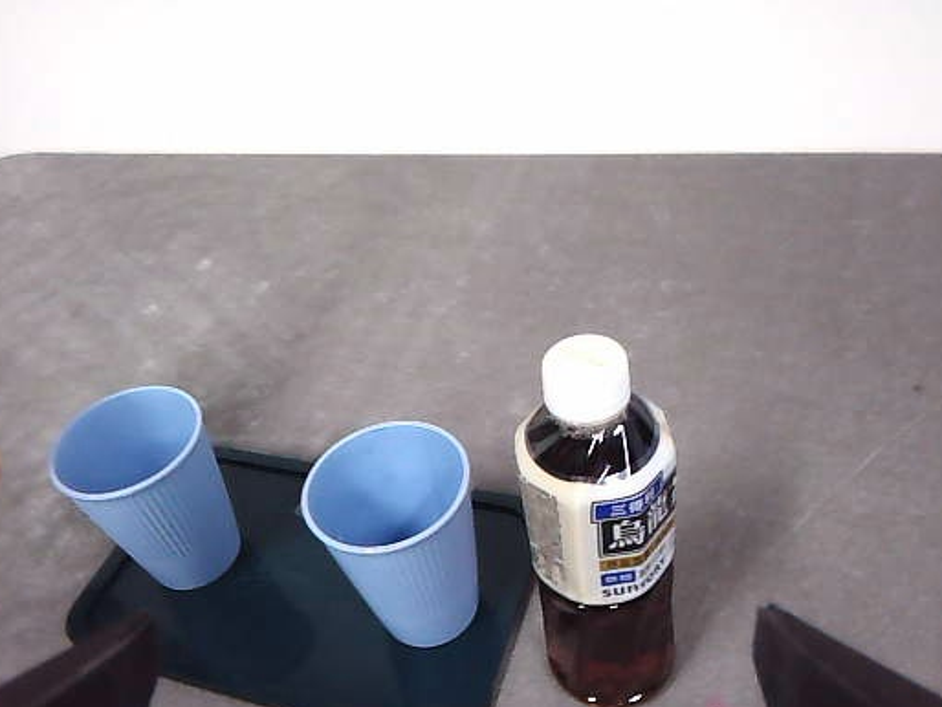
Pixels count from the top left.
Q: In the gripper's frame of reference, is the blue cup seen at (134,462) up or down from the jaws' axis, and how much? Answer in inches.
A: down: 5 inches
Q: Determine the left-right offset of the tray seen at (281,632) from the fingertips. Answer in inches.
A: left: 4 inches
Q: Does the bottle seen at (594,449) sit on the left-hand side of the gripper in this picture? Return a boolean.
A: false
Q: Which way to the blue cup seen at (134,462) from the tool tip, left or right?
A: left
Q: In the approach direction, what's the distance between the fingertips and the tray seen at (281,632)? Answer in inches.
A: approx. 12 inches
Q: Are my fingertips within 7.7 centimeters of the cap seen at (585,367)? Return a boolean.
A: false
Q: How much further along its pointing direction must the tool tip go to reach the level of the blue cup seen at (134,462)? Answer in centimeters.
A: approx. 35 centimeters
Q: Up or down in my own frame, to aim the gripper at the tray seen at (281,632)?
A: down
